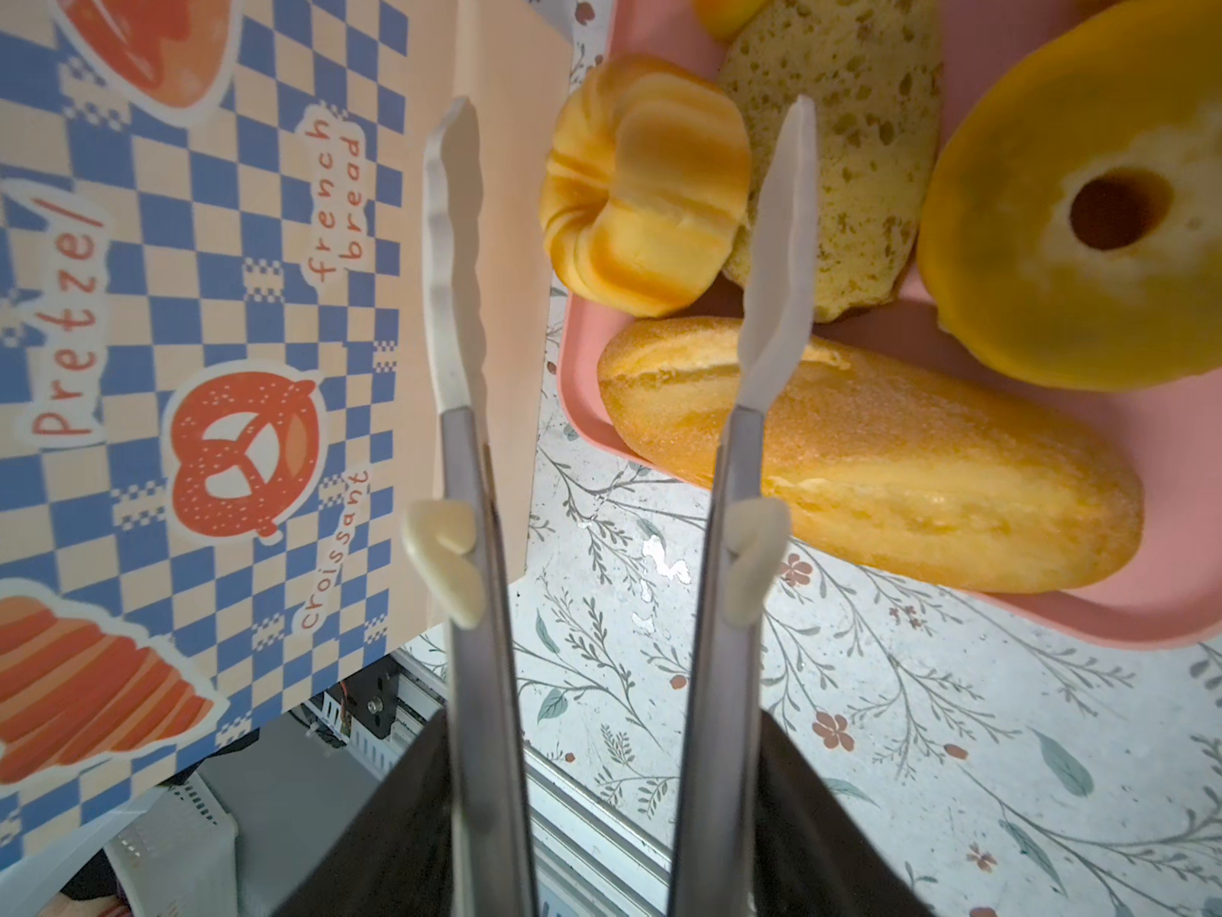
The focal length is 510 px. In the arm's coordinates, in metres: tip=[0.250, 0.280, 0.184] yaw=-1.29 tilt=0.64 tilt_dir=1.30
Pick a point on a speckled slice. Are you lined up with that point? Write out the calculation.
Speckled slice: pixel (852, 120)
Going straight down, the gripper lands at: (599, 739)
Offset right in the image ≈ 0.018 m
Offset up in the image ≈ 0.146 m
Image right, in the arm's axes = (cos(yaw), sin(yaw)) = (cos(-1.29), sin(-1.29)) = (0.277, -0.961)
Image up, in the arm's axes = (-sin(yaw), cos(yaw)) = (0.961, 0.277)
Move = offset right * image right + offset up * image up = 0.018 * (0.277, -0.961) + 0.146 * (0.961, 0.277) = (0.145, 0.023) m
Goal = tip + move = (0.250, 0.280) + (0.145, 0.023) = (0.395, 0.303) m
Length of the move = sqrt(0.145^2 + 0.023^2) = 0.147 m
Lined up (within 0.02 m)? 0.147 >= 0.02, so no
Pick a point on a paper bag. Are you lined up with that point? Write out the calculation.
Paper bag: pixel (114, 317)
Going straight down, the gripper lands at: (599, 739)
Offset right in the image ≈ -0.126 m
Offset up in the image ≈ 0.075 m
Image right, in the arm's axes = (cos(yaw), sin(yaw)) = (cos(-1.29), sin(-1.29)) = (0.277, -0.961)
Image up, in the arm's axes = (-sin(yaw), cos(yaw)) = (0.961, 0.277)
Move = offset right * image right + offset up * image up = -0.126 * (0.277, -0.961) + 0.075 * (0.961, 0.277) = (0.037, 0.142) m
Goal = tip + move = (0.250, 0.280) + (0.037, 0.142) = (0.287, 0.422) m
Length of the move = sqrt(0.037^2 + 0.142^2) = 0.147 m
Lined up (within 0.02 m)? 0.147 >= 0.02, so no
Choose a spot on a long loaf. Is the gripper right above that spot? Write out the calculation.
Long loaf: pixel (868, 468)
Going straight down, the gripper lands at: (599, 739)
Offset right in the image ≈ 0.033 m
Offset up in the image ≈ 0.033 m
Image right, in the arm's axes = (cos(yaw), sin(yaw)) = (cos(-1.29), sin(-1.29)) = (0.277, -0.961)
Image up, in the arm's axes = (-sin(yaw), cos(yaw)) = (0.961, 0.277)
Move = offset right * image right + offset up * image up = 0.033 * (0.277, -0.961) + 0.033 * (0.961, 0.277) = (0.041, -0.023) m
Goal = tip + move = (0.250, 0.280) + (0.041, -0.023) = (0.291, 0.257) m
Length of the move = sqrt(0.041^2 + (-0.023)^2) = 0.047 m
Lined up (within 0.02 m)? 0.047 >= 0.02, so no
